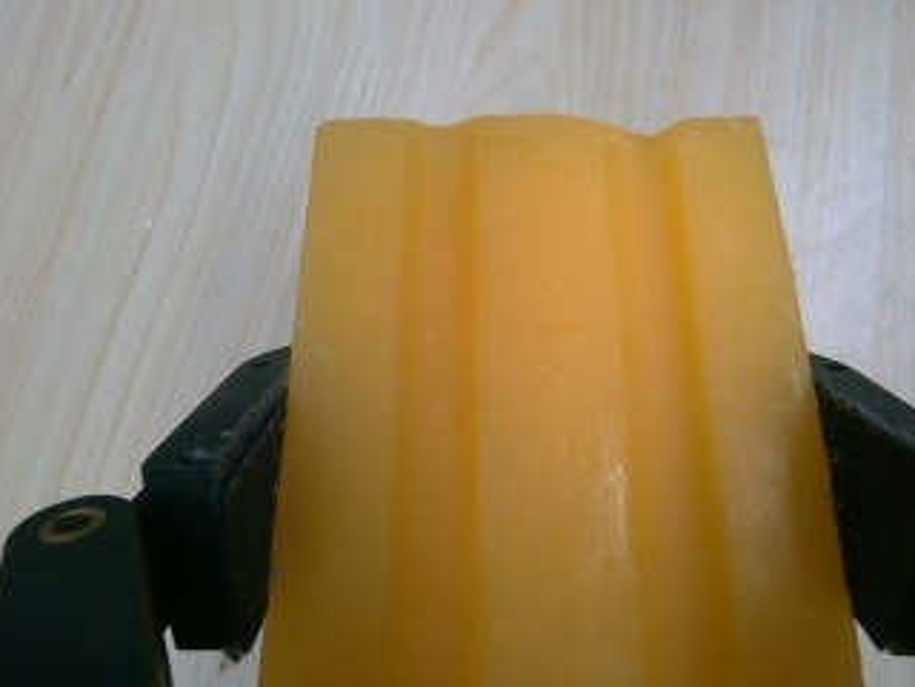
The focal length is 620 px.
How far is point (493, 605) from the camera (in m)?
0.072
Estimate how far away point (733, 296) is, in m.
0.082
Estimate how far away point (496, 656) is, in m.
0.071
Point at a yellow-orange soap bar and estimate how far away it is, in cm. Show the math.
Position in the image: (556, 528)
Endpoints: (290, 402), (813, 402)
Apparent size = 813 - 290 = 523 px
Physical size ≈ 6.7 cm
Distance = focal length × physical size / apparent size = 620 × 6.7 / 523 = 7.9 cm
